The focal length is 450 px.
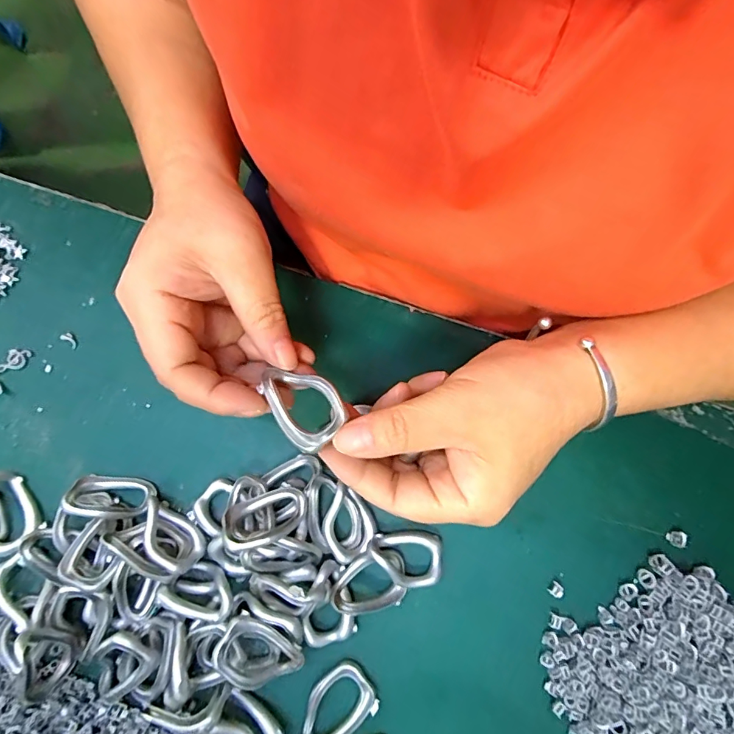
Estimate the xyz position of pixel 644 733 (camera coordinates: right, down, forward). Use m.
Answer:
(0.147, 0.194, 0.234)

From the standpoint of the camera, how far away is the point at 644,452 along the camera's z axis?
0.939 feet

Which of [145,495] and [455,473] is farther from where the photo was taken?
[145,495]

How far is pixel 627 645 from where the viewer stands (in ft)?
0.81

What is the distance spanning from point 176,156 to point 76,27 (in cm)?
145.1

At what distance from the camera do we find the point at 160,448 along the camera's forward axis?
278mm

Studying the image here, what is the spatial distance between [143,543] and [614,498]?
0.920ft

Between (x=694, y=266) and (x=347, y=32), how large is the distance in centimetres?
15.8

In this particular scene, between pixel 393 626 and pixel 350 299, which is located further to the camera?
pixel 350 299

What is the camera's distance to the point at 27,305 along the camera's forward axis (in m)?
0.29

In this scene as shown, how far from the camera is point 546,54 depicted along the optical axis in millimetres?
139

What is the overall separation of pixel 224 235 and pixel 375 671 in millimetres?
246

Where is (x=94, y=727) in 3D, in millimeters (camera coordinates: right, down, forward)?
(-146, 193, 237)

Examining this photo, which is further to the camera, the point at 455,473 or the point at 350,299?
the point at 350,299

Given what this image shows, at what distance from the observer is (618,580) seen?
10.36 inches

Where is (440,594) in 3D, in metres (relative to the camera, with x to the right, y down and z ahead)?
(0.043, 0.134, 0.260)

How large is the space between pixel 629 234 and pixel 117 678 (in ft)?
1.09

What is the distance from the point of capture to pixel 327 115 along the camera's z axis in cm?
18.5

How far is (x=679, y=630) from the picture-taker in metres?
0.25

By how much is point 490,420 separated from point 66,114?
1446mm

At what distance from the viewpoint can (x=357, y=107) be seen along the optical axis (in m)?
0.18
